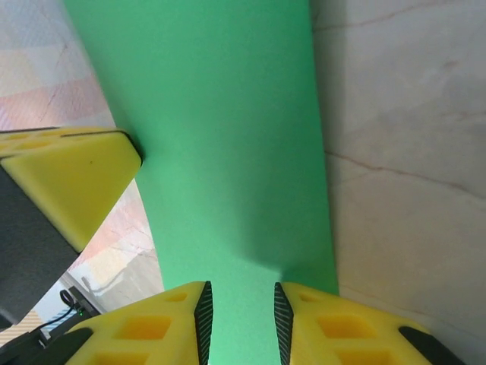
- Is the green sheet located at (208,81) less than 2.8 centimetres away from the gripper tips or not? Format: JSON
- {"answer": false}
